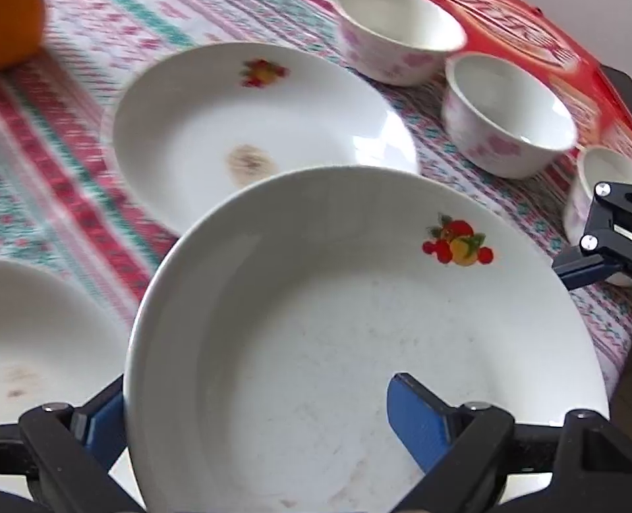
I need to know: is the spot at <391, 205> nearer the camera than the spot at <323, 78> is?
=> yes
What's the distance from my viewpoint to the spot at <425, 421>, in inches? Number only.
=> 4.7
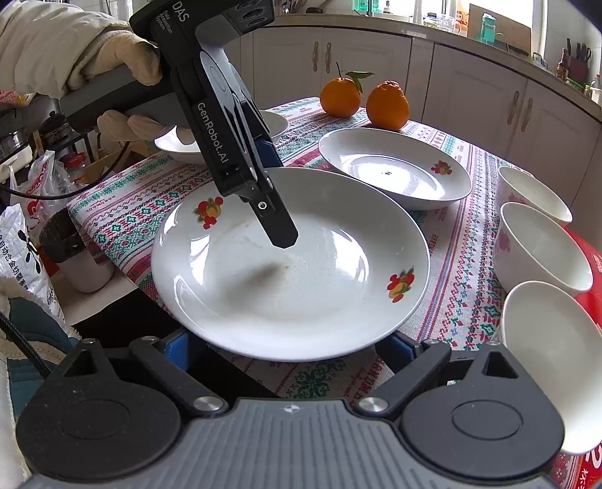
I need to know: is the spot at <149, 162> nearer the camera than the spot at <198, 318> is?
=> no
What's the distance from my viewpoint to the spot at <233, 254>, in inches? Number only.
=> 7.0
